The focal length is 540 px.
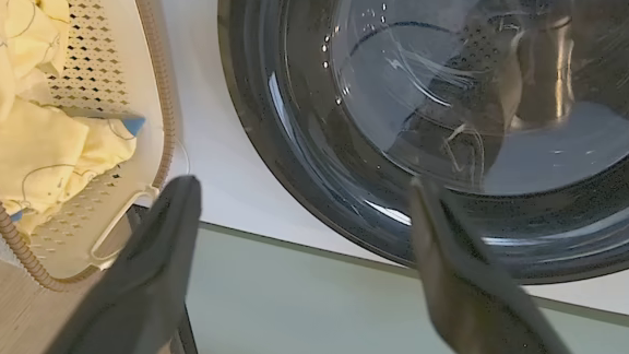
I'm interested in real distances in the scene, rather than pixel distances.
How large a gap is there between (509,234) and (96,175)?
43.6 centimetres

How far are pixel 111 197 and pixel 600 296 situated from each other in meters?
0.545

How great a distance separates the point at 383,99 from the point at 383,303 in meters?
0.313

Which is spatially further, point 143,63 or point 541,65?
point 143,63

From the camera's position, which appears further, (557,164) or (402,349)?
(402,349)

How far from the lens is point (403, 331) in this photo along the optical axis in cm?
76.1

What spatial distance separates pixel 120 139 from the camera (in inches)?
23.18

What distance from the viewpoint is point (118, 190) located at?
0.590m

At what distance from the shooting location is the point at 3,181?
1.555 feet

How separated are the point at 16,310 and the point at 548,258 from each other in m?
0.597

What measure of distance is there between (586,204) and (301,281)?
1.274ft

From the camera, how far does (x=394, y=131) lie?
0.551 meters

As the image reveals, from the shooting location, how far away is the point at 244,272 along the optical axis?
79.2 centimetres

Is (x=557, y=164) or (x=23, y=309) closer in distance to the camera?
(x=557, y=164)

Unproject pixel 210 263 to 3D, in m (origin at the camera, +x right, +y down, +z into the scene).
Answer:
(-0.153, 0.128, 0.805)

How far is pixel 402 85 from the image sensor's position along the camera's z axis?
0.529 metres

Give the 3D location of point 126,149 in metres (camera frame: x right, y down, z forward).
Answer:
(-0.209, -0.030, 0.595)

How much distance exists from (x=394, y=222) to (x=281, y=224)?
17.8 cm

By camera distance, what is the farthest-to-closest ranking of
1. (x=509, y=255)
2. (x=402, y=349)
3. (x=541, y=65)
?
(x=402, y=349) > (x=509, y=255) > (x=541, y=65)

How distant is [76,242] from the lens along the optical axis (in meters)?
0.537

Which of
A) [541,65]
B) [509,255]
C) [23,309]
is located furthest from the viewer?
[23,309]

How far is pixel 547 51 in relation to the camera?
1.550ft

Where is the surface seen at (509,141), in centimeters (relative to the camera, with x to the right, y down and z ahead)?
(19.2, -3.4, 52.8)
